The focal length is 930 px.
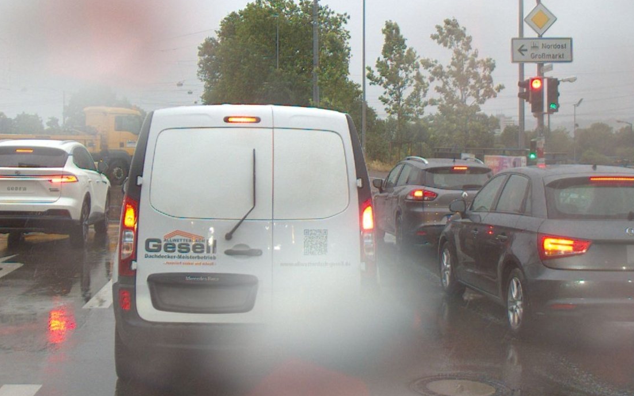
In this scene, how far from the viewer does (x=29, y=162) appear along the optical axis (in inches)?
548

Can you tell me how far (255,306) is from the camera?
225 inches

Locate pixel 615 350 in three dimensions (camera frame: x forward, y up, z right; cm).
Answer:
(736, -112, 230)

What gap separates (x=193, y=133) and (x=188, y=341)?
1227 millimetres

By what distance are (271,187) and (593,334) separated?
3119 mm

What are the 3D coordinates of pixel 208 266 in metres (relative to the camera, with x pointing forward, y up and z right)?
(5.73, -0.41, -0.67)

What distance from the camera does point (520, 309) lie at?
748 centimetres

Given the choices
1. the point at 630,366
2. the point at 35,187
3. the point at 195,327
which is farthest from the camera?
the point at 35,187

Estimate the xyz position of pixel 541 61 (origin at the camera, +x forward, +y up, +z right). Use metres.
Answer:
(23.31, 3.26, 5.57)

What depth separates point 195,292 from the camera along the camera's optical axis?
18.7 ft

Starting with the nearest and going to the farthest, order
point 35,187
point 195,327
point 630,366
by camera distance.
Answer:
point 195,327 → point 630,366 → point 35,187

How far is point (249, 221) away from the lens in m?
5.77

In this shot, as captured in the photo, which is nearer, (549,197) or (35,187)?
(549,197)

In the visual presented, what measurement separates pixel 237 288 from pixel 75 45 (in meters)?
9.26

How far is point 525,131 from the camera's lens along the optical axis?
2998cm

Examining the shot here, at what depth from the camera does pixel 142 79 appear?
5653mm

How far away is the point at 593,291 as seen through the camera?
7.38 metres

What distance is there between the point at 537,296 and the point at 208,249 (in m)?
3.07

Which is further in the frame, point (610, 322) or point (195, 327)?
point (610, 322)

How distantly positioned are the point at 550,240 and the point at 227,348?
3.14m

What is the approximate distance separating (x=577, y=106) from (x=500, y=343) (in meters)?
16.8

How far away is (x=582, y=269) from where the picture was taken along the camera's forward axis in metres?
7.41
